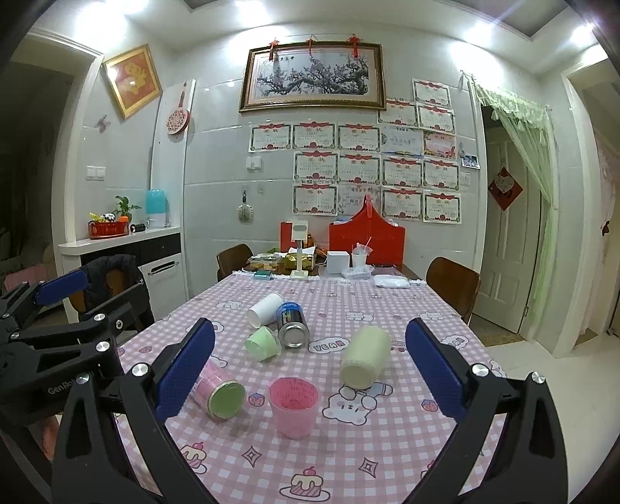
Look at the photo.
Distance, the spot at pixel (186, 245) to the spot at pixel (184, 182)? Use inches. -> 18.2 inches
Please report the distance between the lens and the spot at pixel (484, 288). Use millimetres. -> 1964 millimetres
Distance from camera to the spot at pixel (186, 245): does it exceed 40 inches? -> yes
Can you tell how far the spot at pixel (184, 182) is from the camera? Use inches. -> 60.1 inches
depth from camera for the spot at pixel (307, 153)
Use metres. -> 1.386 metres
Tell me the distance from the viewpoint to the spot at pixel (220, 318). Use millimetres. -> 583 millimetres
